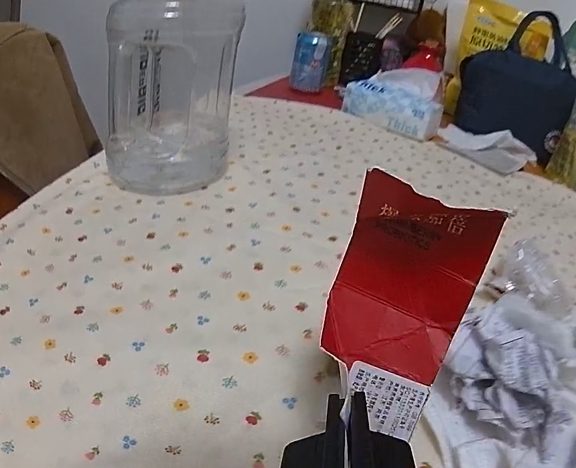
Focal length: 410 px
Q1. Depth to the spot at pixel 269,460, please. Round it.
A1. 17 centimetres

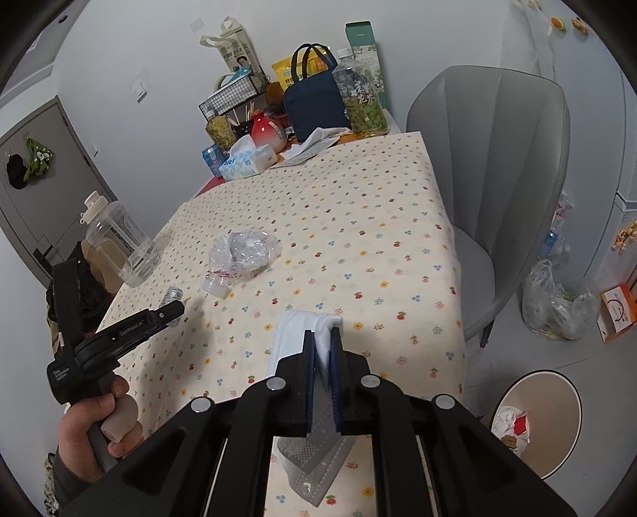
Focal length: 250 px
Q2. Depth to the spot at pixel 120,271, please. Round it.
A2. 41 centimetres

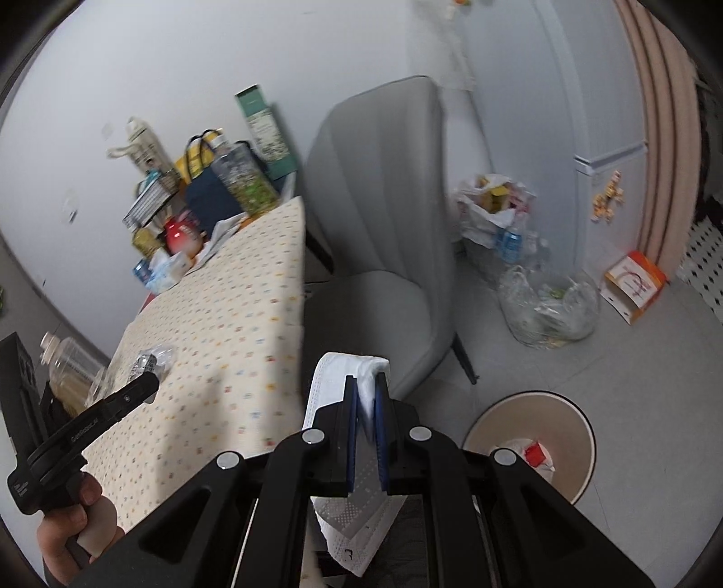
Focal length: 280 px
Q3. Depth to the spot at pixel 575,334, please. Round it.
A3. 69 centimetres

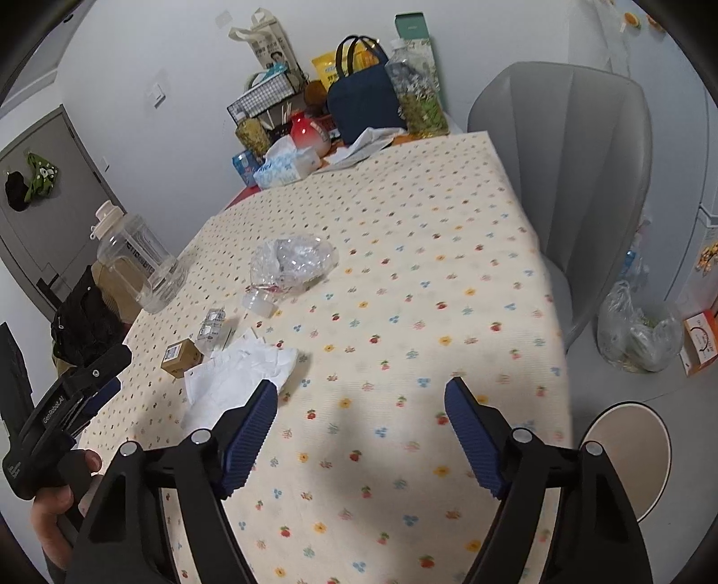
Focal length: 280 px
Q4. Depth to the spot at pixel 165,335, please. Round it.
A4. 35 centimetres

